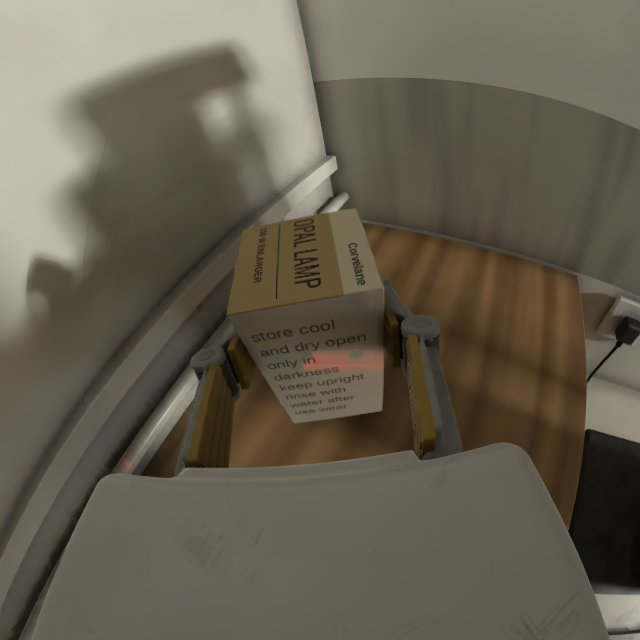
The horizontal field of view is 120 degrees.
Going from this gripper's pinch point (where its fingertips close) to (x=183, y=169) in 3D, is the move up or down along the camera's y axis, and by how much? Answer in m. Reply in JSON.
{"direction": "up", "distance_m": 0.126}

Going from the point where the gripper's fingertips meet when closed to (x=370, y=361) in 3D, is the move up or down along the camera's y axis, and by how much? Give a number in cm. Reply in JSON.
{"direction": "down", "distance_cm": 2.2}

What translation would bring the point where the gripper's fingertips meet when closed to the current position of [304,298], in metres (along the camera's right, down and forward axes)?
(-0.004, -0.009, -0.049)

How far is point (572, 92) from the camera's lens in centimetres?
17.4

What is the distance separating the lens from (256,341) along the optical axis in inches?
5.53

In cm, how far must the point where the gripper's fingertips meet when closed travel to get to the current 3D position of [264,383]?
15.6

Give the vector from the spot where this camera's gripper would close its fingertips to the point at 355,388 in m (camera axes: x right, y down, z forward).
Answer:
(0.024, 0.042, 0.011)

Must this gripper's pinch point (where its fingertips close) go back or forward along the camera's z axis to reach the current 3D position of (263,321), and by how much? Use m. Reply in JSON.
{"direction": "back", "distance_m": 0.042}

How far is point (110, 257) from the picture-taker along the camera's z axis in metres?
0.185

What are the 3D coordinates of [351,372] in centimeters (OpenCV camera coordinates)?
(1.8, 2.9, 16.8)

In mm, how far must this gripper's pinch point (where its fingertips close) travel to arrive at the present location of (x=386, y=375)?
143

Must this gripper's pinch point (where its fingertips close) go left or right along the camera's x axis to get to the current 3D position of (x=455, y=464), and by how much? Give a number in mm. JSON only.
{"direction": "right", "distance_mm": 26}

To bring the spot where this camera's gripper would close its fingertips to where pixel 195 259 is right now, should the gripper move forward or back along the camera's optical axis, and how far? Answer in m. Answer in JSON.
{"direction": "forward", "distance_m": 0.089}

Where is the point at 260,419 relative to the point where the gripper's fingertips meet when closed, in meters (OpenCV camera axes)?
(-0.055, 0.095, 0.105)

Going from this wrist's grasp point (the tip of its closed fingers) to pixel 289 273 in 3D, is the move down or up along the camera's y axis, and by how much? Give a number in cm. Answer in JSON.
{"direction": "up", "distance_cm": 2.1}

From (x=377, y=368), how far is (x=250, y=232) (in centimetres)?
10.5

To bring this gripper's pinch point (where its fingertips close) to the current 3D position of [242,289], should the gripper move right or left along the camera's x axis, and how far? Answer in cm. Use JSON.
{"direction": "left", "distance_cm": 3.3}

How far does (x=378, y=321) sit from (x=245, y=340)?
62 mm

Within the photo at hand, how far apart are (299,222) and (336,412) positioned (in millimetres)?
130

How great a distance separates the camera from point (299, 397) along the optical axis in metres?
0.187
